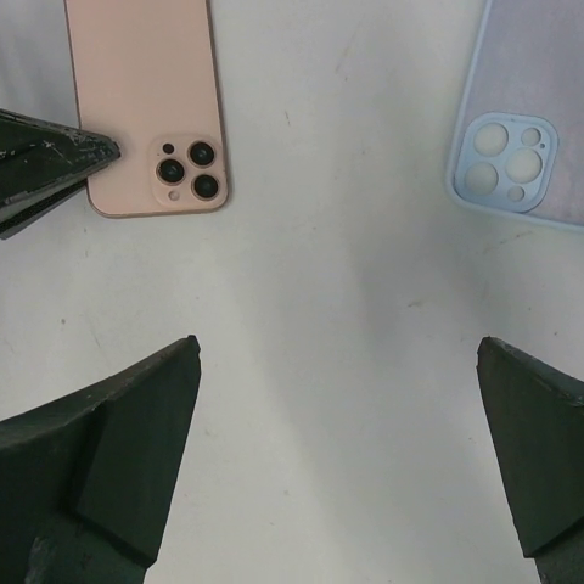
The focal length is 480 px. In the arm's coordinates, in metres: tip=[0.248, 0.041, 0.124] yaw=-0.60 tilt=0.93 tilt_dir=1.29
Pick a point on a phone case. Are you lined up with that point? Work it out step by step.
Phone case: at (565, 82)
Where the gripper would land if lowered vertically: (418, 324)
Offset right in the picture: about 0.068 m
Offset up in the picture: about 0.107 m
Picture right, in the arm's axes = (cos(yaw), sin(yaw)) = (cos(-0.60), sin(-0.60)) = (0.825, -0.565)
Picture up, in the arm's axes = (-sin(yaw), cos(yaw)) = (0.565, 0.825)
Move = offset right * picture right + offset up * picture up = 0.068 * (0.825, -0.565) + 0.107 * (0.565, 0.825) = (0.117, 0.050) m
New position = tip + move = (0.248, 0.041) + (0.117, 0.050) = (0.365, 0.091) m
Length of the move = sqrt(0.117^2 + 0.050^2) = 0.127 m
Lined up (within 0.02 m)? 0.127 >= 0.02, so no
